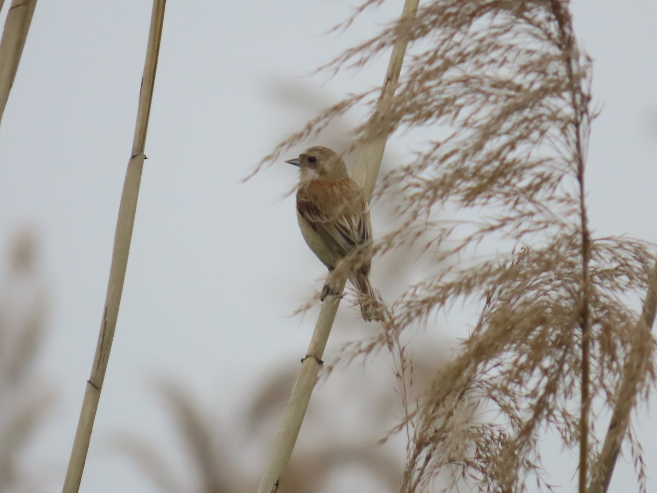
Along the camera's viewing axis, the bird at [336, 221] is 23.8 inches out.
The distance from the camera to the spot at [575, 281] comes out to 14.7 inches.
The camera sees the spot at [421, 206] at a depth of 14.6 inches.
